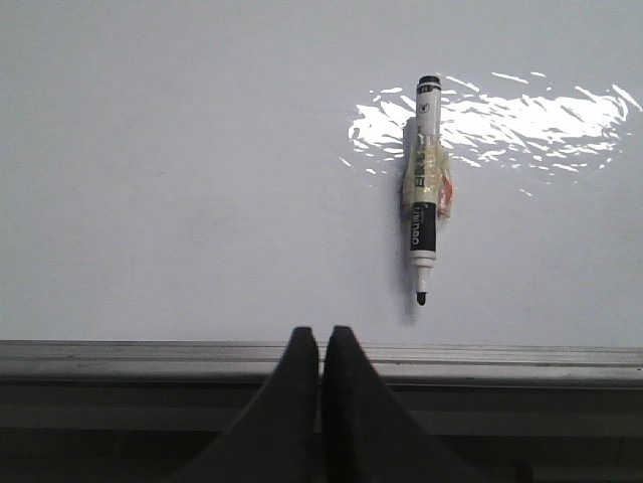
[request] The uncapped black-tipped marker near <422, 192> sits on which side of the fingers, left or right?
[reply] My answer: right.
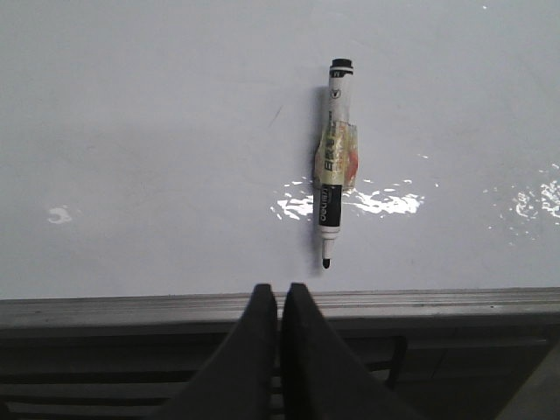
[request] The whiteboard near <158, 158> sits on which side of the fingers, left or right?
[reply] My answer: left.
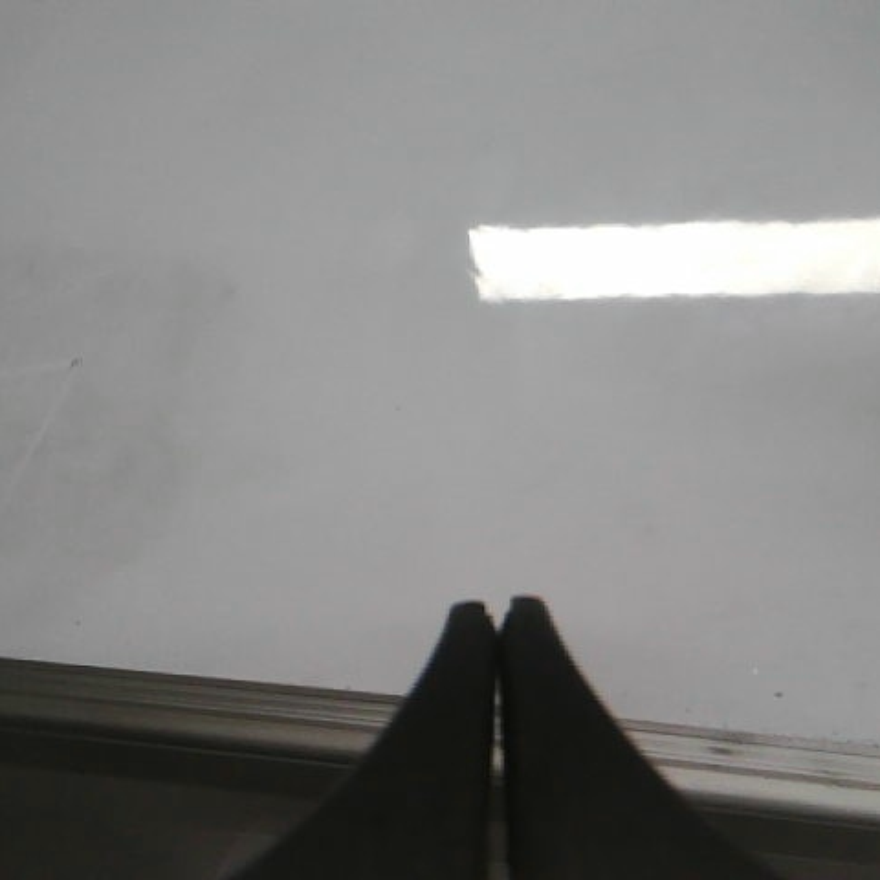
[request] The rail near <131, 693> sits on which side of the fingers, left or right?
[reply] My answer: left.
